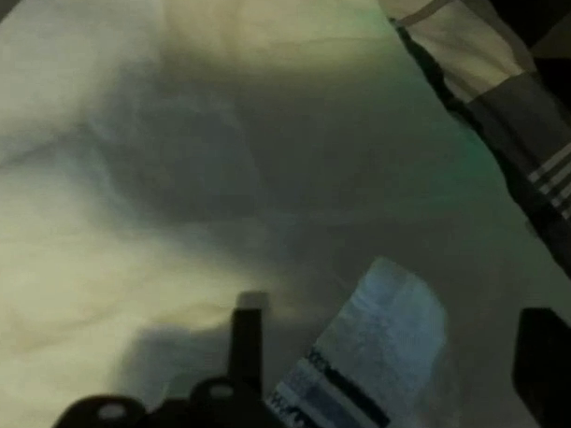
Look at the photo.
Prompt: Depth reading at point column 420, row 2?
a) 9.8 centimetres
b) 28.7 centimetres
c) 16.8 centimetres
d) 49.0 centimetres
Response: d)

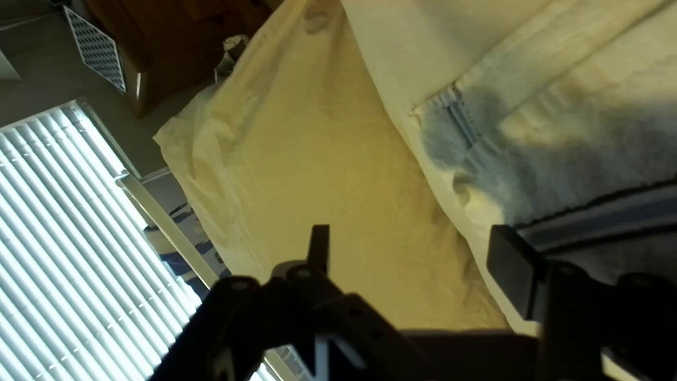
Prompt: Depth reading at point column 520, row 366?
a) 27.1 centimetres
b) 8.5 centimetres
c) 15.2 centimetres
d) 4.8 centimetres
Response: b)

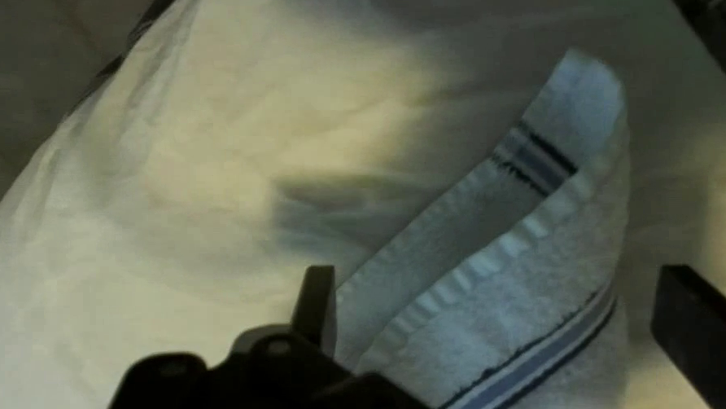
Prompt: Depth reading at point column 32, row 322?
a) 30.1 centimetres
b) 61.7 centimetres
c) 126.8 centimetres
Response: a)

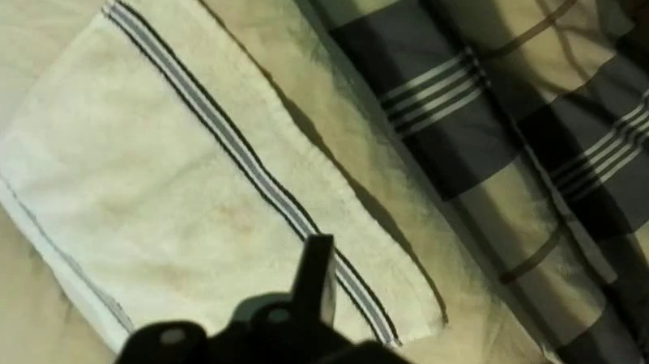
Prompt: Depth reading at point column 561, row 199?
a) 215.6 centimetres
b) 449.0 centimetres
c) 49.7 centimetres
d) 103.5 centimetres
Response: c)

